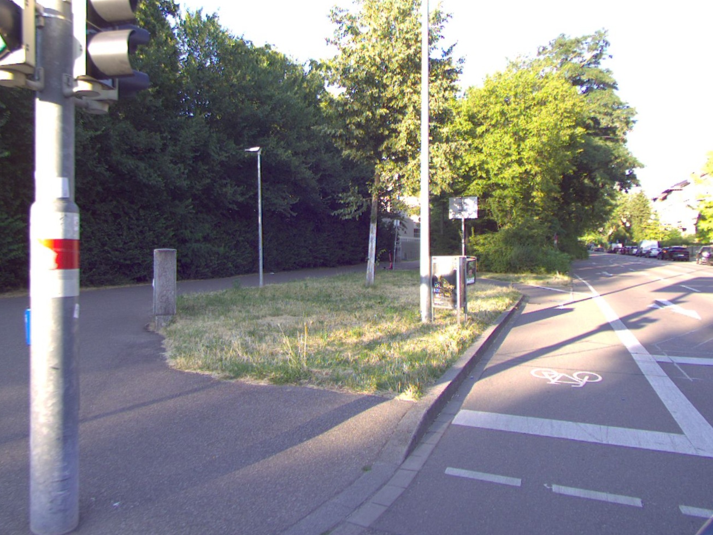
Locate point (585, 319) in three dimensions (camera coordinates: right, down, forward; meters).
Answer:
(4.80, 1.05, 12.21)

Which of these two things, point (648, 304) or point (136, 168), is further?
point (136, 168)

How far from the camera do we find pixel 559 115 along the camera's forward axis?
29.5 meters

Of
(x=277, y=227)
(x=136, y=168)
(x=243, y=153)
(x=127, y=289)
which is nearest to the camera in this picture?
(x=127, y=289)

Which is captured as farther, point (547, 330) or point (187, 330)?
point (547, 330)

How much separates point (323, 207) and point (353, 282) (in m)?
12.5

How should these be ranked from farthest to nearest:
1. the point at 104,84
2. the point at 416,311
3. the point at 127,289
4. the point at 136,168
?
the point at 136,168 → the point at 127,289 → the point at 416,311 → the point at 104,84

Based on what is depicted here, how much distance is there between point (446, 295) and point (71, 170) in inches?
489

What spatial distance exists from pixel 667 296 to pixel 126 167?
17.3 m

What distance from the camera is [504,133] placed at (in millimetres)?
31168

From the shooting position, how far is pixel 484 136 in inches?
1287

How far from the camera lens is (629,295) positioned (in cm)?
1789

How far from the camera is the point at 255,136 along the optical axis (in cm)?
2867

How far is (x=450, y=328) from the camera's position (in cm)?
903

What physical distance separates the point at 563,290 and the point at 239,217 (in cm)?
1440

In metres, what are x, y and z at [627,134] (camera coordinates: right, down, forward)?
(20.87, -10.05, 44.58)

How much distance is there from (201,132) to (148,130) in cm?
246

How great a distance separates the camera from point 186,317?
31.3 ft

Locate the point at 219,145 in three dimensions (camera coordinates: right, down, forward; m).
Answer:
(-5.91, -5.02, 22.61)

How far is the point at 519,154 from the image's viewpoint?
120 ft

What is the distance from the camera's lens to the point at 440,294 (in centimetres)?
1005

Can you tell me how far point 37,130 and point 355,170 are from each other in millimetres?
21635

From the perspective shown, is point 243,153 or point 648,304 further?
point 243,153
